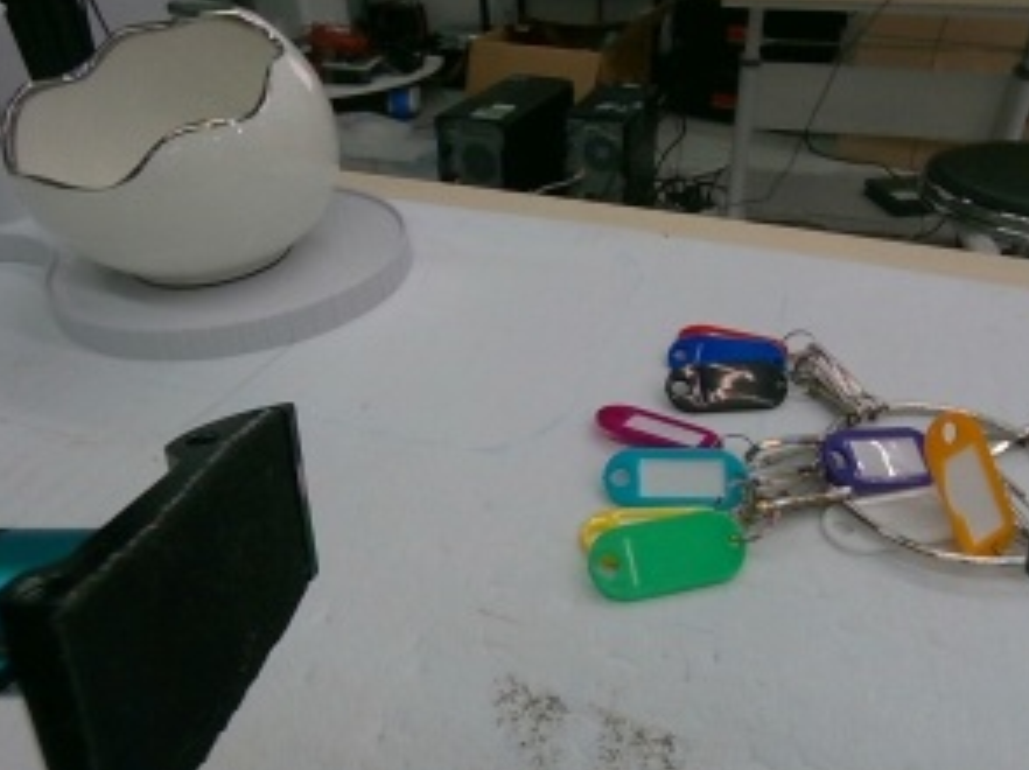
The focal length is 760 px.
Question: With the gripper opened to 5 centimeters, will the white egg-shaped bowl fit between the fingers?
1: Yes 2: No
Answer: 2: No

